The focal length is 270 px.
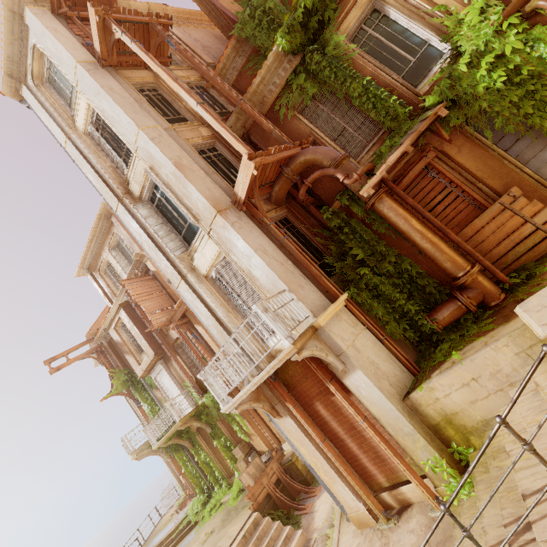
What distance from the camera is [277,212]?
876cm

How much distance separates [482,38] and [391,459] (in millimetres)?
10004

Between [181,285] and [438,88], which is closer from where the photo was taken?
[438,88]

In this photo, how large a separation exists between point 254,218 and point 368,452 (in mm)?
6829

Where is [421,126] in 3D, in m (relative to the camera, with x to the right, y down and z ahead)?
(3.27, -3.25, 6.02)

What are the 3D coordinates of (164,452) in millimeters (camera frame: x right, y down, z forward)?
(-6885, 11314, 17281)

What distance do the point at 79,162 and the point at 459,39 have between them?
12.8 meters

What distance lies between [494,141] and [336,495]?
9.88 meters

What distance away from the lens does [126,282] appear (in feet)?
47.9

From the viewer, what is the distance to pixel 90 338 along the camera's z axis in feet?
64.3

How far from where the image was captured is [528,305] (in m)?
3.07

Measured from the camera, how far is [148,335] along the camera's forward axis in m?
16.6

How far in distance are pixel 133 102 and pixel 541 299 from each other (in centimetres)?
1128

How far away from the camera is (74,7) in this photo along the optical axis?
10586 mm

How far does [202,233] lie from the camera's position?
840cm

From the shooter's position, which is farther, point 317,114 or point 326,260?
point 317,114

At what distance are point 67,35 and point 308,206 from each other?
1089 cm

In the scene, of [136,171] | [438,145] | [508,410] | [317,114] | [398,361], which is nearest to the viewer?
[508,410]

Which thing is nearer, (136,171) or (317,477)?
(317,477)

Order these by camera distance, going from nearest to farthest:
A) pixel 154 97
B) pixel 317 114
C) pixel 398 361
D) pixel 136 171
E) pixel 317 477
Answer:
pixel 398 361, pixel 317 477, pixel 317 114, pixel 136 171, pixel 154 97

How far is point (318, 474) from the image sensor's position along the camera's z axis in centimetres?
745

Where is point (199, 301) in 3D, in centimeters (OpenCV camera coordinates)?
(-234, 88, 865)

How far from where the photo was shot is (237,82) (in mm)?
11945
